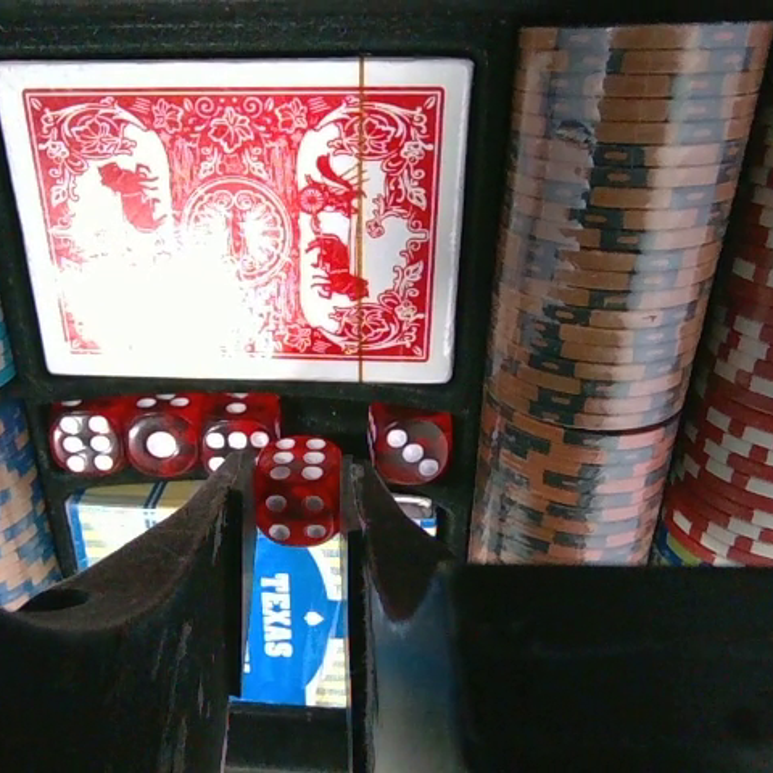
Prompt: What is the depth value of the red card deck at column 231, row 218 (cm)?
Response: 13.9 cm.

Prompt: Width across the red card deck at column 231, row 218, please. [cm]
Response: 8.8 cm.

